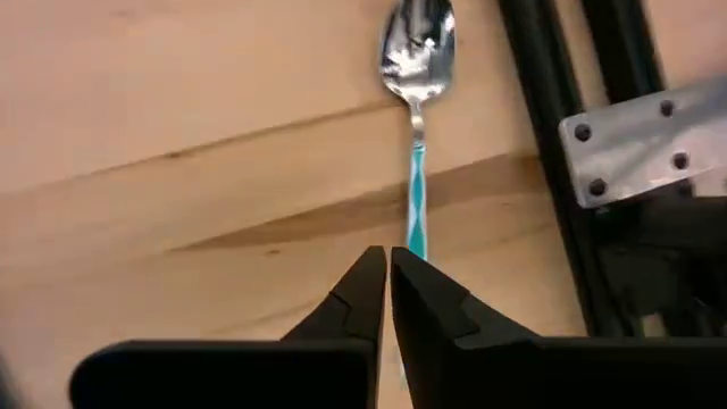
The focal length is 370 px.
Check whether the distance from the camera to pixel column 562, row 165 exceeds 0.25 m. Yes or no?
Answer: No
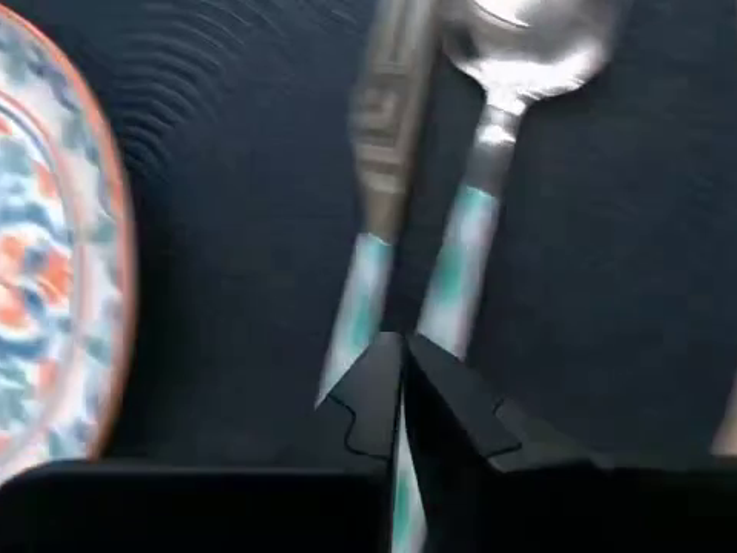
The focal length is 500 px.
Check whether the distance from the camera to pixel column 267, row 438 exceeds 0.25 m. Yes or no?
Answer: No
